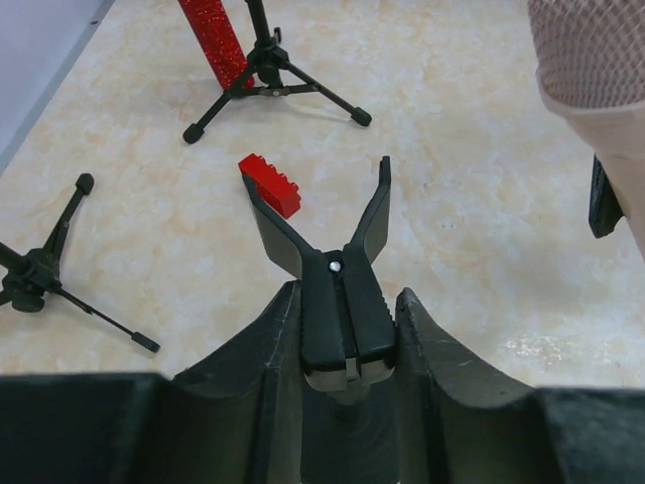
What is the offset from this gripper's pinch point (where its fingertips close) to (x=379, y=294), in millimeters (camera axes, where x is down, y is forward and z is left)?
(-3, -18, -8)

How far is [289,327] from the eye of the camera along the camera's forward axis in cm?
10.6

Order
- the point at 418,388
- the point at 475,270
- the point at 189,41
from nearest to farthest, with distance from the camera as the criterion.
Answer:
the point at 418,388 < the point at 475,270 < the point at 189,41

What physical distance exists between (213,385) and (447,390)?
0.037 meters

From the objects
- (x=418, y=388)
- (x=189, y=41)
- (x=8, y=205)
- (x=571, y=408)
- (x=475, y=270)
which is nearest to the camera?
(x=571, y=408)

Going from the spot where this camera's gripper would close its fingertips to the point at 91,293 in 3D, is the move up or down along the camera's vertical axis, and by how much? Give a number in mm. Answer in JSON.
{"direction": "down", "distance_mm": 27}

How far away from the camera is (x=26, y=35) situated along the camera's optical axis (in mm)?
551

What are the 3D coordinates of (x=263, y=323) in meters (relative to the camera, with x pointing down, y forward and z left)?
(0.020, 0.109, 0.014)

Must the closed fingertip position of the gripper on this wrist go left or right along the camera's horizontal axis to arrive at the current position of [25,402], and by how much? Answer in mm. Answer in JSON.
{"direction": "left", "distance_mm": 32}

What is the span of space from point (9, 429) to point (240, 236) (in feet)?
1.277

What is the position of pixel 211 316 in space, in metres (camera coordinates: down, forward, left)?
(0.064, 0.380, 0.095)

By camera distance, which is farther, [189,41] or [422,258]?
[189,41]

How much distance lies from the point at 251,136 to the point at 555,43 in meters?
0.406

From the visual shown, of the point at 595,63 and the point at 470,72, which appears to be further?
the point at 470,72

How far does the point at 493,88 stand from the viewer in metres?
0.478

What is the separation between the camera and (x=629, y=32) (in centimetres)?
9.0

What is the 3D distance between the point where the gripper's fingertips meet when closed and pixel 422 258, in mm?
249

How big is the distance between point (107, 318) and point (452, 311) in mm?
287

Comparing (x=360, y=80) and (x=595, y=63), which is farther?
(x=360, y=80)

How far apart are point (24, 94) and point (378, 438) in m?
0.572

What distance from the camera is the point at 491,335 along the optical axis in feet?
1.129

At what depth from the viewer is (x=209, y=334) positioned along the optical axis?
1.223ft

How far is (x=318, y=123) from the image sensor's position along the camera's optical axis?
0.478 meters

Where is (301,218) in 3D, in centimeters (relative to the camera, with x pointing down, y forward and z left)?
(-2.3, 42.0, 1.9)

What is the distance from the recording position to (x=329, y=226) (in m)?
0.412

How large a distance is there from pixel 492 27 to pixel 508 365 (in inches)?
16.55

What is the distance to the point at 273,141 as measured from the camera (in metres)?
0.473
